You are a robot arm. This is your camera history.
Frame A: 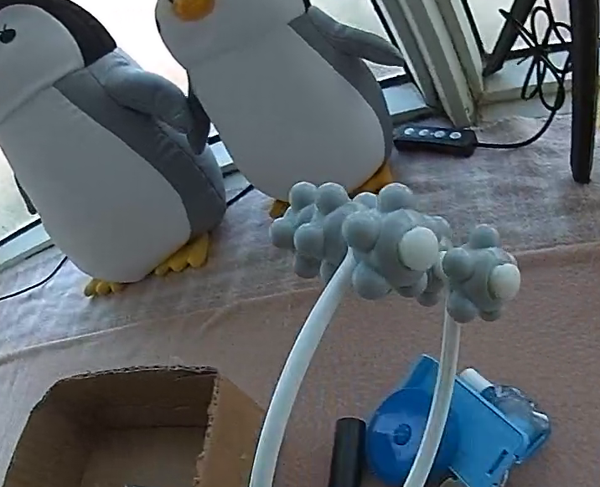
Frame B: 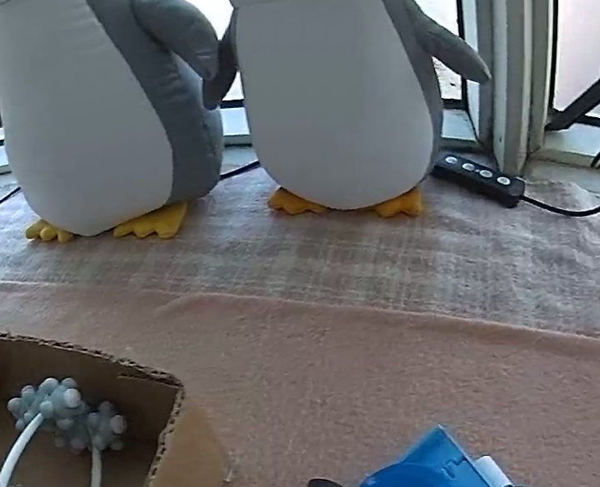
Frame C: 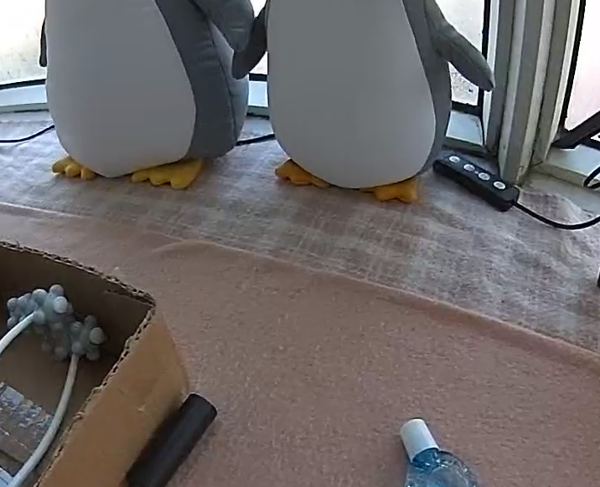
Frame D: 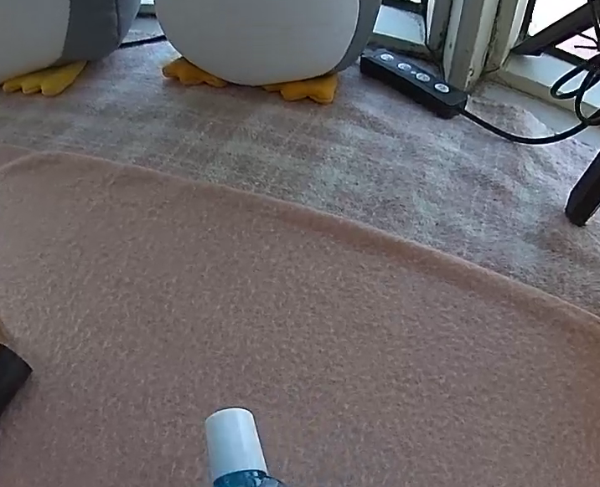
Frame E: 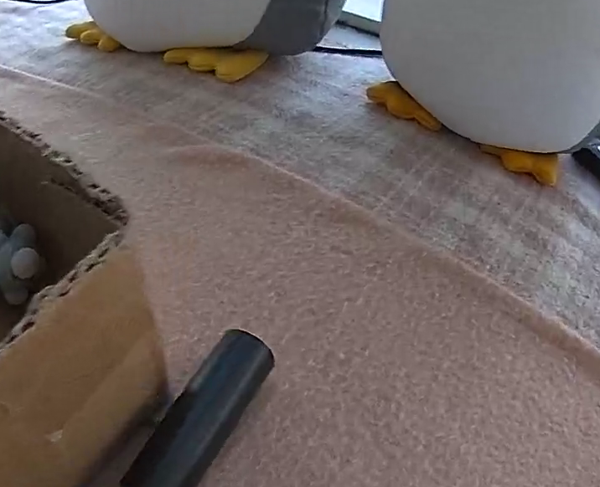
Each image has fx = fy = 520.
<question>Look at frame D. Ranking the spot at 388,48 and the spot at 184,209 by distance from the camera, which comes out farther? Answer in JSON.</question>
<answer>{"estimate": "spot at 388,48"}</answer>
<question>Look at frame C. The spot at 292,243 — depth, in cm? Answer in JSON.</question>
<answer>{"estimate_cm": 33.7}</answer>
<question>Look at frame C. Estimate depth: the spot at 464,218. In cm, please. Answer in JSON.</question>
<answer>{"estimate_cm": 34.8}</answer>
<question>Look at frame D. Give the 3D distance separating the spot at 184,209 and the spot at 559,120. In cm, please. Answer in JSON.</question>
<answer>{"estimate_cm": 23.6}</answer>
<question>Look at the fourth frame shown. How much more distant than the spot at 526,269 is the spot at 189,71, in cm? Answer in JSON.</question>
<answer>{"estimate_cm": 8.7}</answer>
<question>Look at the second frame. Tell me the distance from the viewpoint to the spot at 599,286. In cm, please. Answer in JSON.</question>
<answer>{"estimate_cm": 27.3}</answer>
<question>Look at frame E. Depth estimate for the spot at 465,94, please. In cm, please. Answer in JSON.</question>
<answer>{"estimate_cm": 23.1}</answer>
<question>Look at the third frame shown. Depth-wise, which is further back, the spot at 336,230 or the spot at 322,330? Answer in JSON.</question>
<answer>{"estimate": "spot at 336,230"}</answer>
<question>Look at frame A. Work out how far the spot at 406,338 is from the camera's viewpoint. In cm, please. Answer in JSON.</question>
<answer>{"estimate_cm": 29.6}</answer>
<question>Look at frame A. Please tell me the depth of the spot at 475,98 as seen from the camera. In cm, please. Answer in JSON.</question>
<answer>{"estimate_cm": 41.3}</answer>
